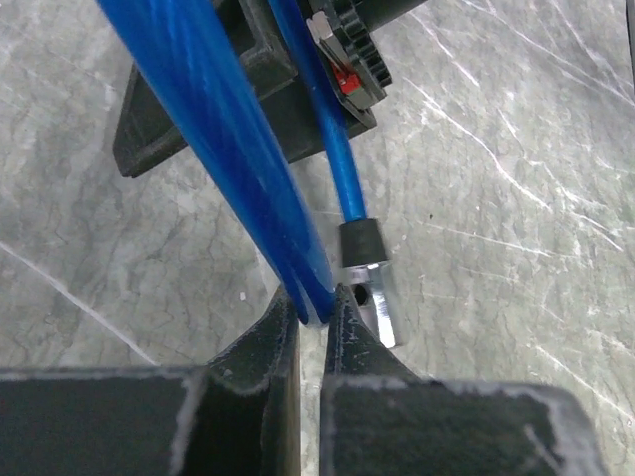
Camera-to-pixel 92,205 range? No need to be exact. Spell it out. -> Two hundred twenty millimetres.
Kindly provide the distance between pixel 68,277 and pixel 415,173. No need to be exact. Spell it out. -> One hundred ninety-five millimetres.
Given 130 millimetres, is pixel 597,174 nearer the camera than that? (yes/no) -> No.
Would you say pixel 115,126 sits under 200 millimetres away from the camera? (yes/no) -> No.
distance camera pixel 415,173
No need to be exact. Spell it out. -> Two hundred sixty-six millimetres.
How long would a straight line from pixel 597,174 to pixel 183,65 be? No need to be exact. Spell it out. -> Three hundred twenty millimetres.
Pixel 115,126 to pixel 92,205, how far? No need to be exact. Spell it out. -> Forty-eight millimetres.
